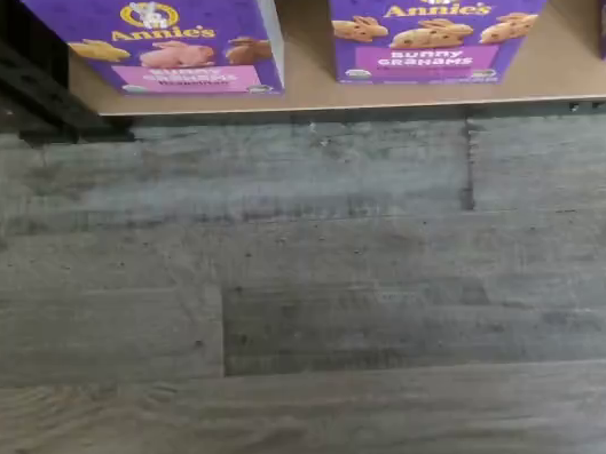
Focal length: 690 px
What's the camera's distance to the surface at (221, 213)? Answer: Somewhere near 0.662 meters.
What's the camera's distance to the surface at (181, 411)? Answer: Somewhere near 0.638 meters.
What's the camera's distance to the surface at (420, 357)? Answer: Somewhere near 0.624 meters.
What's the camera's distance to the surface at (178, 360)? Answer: Somewhere near 0.644 meters.
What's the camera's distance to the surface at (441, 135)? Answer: Somewhere near 0.655 meters.
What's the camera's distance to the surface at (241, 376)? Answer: Somewhere near 0.637 meters.
